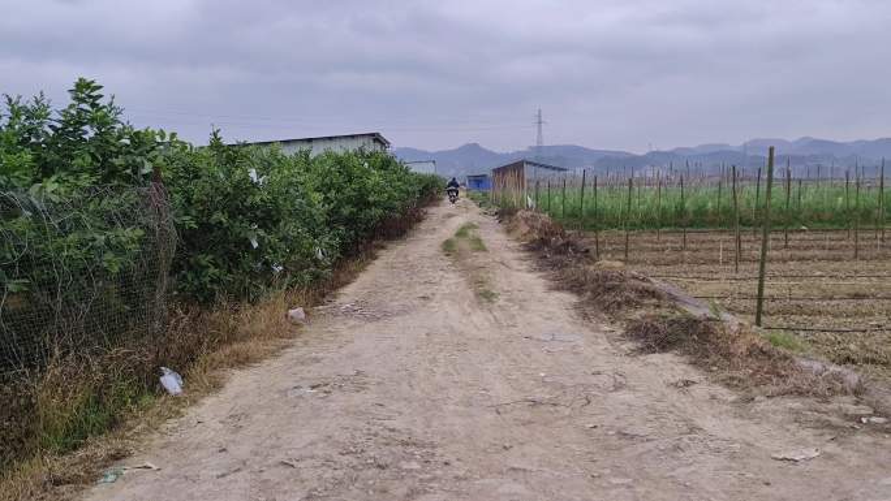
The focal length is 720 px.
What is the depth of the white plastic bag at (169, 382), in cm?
537.1
